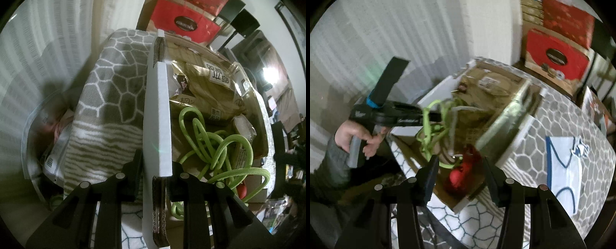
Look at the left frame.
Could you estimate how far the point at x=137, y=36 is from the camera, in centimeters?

19.5cm

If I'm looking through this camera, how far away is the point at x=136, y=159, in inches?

3.9in

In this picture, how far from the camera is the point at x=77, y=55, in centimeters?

24.1cm

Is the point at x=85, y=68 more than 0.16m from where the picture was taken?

yes

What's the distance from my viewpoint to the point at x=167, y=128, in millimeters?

73mm

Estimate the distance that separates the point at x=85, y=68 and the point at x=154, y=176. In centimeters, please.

37.8cm

